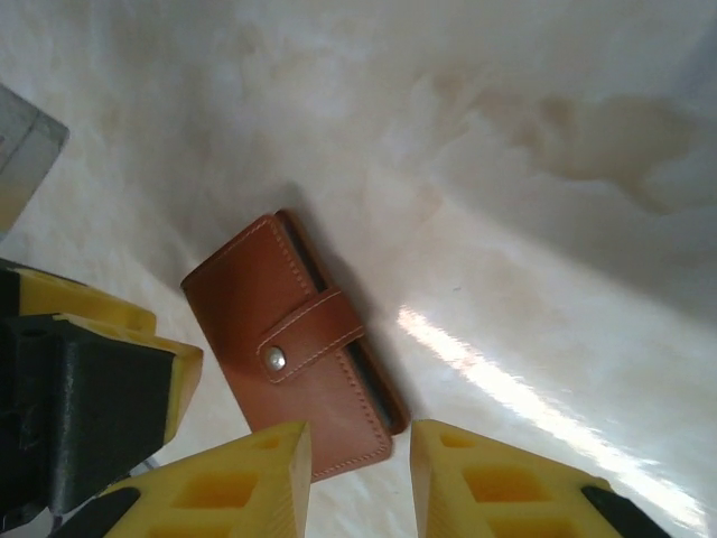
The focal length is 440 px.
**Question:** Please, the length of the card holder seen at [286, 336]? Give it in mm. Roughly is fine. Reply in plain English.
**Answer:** I make the card holder seen at [286, 336] about 103 millimetres.

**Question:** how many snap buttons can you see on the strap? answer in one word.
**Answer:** one

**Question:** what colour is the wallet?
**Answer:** the wallet is brown.

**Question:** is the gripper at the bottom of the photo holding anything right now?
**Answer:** no, its jaws are open with nothing between them.

